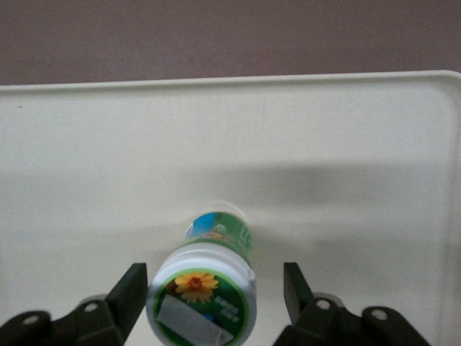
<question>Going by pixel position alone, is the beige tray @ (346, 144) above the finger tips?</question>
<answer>yes</answer>
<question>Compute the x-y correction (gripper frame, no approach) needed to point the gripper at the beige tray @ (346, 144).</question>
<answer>9.1 centimeters right, 6.8 centimeters up</answer>
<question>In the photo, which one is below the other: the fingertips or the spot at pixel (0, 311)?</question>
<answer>the spot at pixel (0, 311)</answer>
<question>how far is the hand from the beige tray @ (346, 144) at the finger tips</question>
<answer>12.6 centimeters</answer>
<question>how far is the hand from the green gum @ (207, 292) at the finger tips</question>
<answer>2.4 centimeters</answer>
